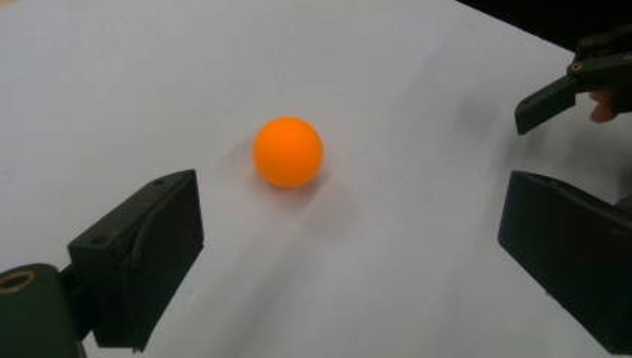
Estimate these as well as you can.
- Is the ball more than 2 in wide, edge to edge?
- no
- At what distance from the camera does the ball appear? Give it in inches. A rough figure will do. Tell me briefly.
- 7 in or so.
